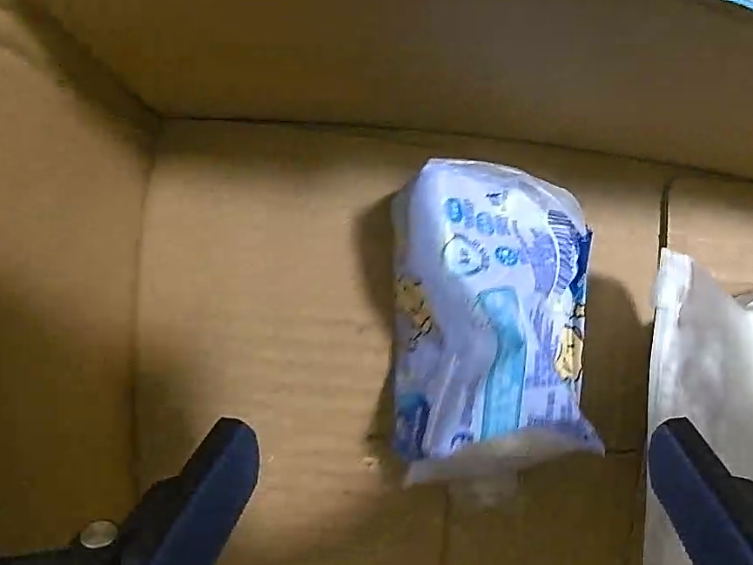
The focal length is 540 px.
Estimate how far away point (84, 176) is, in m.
0.13
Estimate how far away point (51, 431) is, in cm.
11.9
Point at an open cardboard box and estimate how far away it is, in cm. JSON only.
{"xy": [39, 222], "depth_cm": 11.2}
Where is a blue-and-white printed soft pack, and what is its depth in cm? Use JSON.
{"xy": [492, 326], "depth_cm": 14.8}
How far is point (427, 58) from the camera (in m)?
0.14
